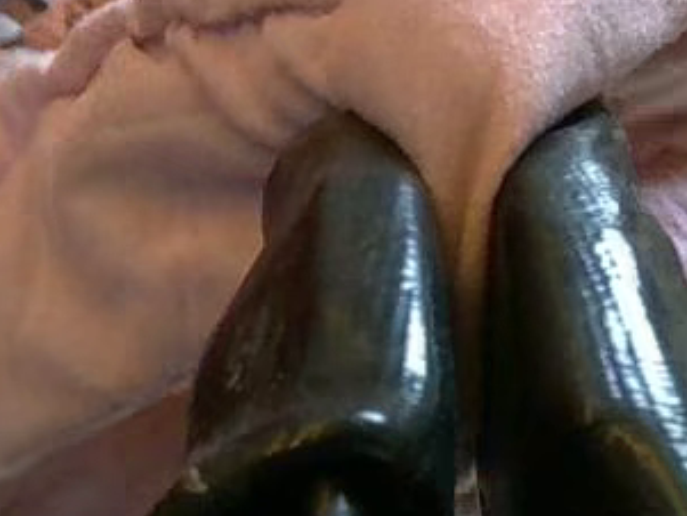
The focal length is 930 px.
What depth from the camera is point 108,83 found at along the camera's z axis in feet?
0.414

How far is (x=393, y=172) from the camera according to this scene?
2.63 inches

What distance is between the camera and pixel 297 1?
0.093 metres

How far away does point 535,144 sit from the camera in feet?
0.230

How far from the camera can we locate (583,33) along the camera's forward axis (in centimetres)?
7.5

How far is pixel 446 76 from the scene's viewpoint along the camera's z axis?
0.074 m

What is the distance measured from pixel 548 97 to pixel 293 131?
0.117ft

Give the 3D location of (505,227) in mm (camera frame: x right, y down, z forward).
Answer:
(12, -2, 65)

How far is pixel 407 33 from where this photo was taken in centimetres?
7.8

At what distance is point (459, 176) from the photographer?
2.74 inches

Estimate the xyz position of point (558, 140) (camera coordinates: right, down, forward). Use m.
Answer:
(0.017, -0.009, 0.070)

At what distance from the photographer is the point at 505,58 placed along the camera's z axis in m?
0.072

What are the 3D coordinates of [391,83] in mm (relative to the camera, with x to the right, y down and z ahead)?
(4, -15, 77)
